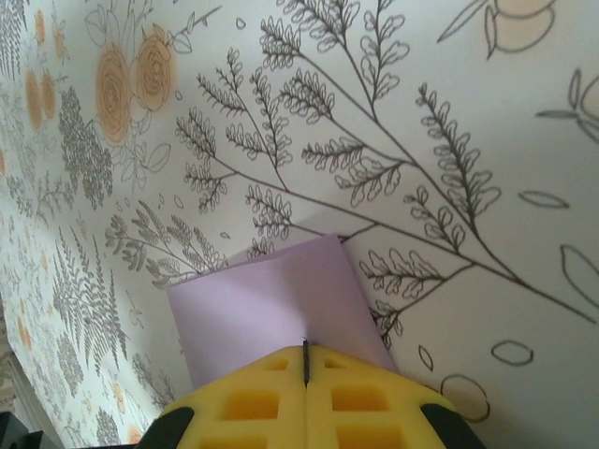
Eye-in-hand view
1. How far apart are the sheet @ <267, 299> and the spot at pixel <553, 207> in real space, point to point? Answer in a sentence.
The direct distance between the sheet @ <267, 299> and the spot at pixel <553, 207> works out to 71 mm.
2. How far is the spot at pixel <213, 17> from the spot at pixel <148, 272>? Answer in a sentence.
Going straight from the spot at pixel <213, 17> to the spot at pixel <148, 272> covers 107 mm.
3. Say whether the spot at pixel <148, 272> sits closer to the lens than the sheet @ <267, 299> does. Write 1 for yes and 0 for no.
0
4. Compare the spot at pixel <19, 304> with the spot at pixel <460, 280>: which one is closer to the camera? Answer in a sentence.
The nearer to the camera, of the spot at pixel <19, 304> and the spot at pixel <460, 280>, is the spot at pixel <460, 280>.
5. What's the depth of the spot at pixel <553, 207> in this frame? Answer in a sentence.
The distance between the camera and the spot at pixel <553, 207> comes out to 55 mm.
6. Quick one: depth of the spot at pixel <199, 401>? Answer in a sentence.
From the look of it, the spot at pixel <199, 401> is 64 mm from the camera.
